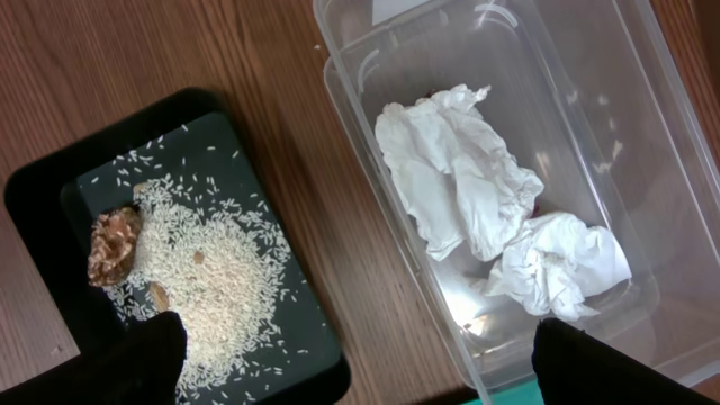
To center on the black tray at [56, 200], the arm must translate left.
Along the tool axis, the black tray sits beyond the tool tip by 211 millimeters.
